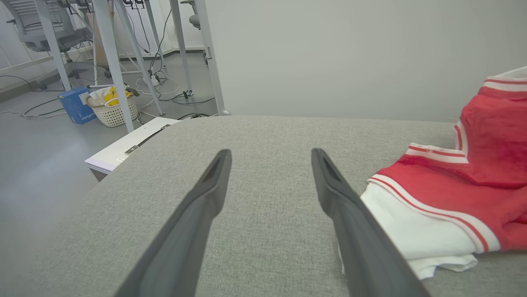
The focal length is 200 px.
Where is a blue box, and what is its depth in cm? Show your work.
Position in the image: (81, 114)
Edges: (71, 89), (84, 122)
Size in the image = √((84 − 71)² + (122 − 89)²) = 35 px
Physical size ≈ 21.6 cm
Depth = focal length × physical size ÷ size in the image = 200 × 21.6 ÷ 35 = 123.4 cm
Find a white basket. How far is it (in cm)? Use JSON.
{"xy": [108, 114], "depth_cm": 118.6}
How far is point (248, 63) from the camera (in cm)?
60.8
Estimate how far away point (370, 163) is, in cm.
26.8
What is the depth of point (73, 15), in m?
1.798
